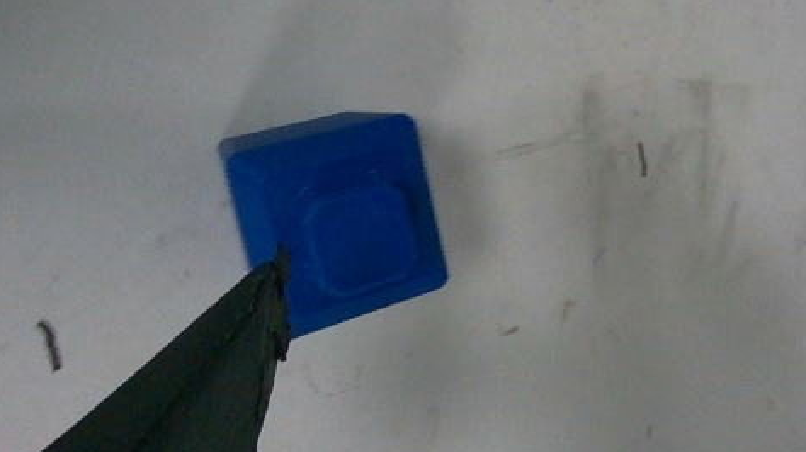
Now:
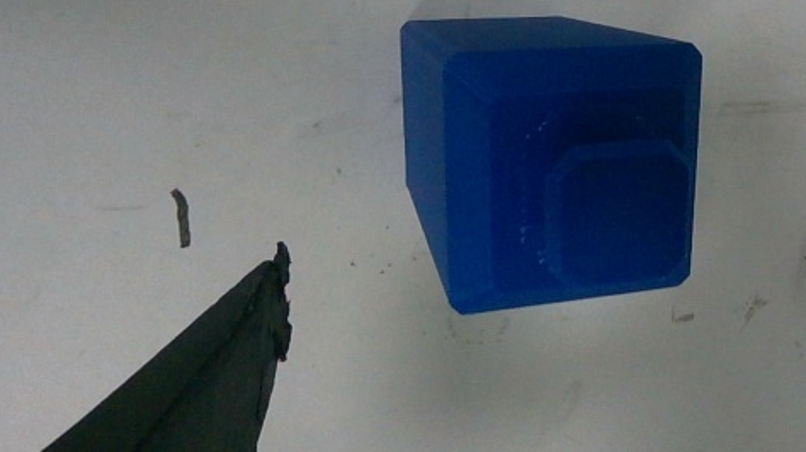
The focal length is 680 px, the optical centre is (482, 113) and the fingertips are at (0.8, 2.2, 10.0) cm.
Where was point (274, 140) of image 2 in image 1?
[125, 259]
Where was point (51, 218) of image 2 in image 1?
out of view
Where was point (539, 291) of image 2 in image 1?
[329, 310]
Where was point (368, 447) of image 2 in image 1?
out of view
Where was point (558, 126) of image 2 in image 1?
[314, 189]
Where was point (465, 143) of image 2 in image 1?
[252, 219]
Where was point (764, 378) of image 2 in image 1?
[591, 367]
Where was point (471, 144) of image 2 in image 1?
[257, 218]
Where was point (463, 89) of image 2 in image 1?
[242, 178]
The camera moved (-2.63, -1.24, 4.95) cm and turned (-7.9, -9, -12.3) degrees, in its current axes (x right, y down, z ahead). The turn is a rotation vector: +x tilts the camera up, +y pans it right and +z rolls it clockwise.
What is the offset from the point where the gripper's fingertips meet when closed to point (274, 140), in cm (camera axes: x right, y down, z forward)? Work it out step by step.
Same point in image 1: (125, 259)
Lens distortion: small
Corrected for the turn = (125, 259) rotated by (7.9, 9, 12.3) degrees = (244, 95)
Shift in y = 95 - 140 = -45 px
Pixels from centre = 95 - 113 = -18 px
Depth = (focal length × move down - pixels from centre × move ahead) / shift = (680 × (-1.24) - (-18) × 4.95) / (-45) = (-843.2 - (-89.1)) / (-45) = -754.1 / (-45) = 16.8 cm
Right of the camera = (x - centre x) × depth / focal length = (274 - 482) × 16.8 / 680 = -5.1 cm
Down from the camera = (y - centre y) × depth / focal length = (140 - 113) × 16.8 / 680 = 0.7 cm
From the fingertips = (right, down, depth) - fingertips = (-5.1, 0.7, 16.8) - (0.8, 2.2, 10.0) = (-5.9, -1.5, 6.8) cm
Is that point where the fingertips would close? no
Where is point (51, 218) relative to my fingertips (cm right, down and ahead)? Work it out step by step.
Same point in image 1: out of view, so can't triangulate
Depth ≈ 16.3 cm
Right of the camera ≈ -10.5 cm
Down from the camera ≈ 2.5 cm
From the fingertips = (right, down, depth) - fingertips = (-10.5, 2.5, 16.3) - (0.8, 2.2, 10.0) = (-11.3, 0.3, 6.3) cm
Is that point where the fingertips would close? no
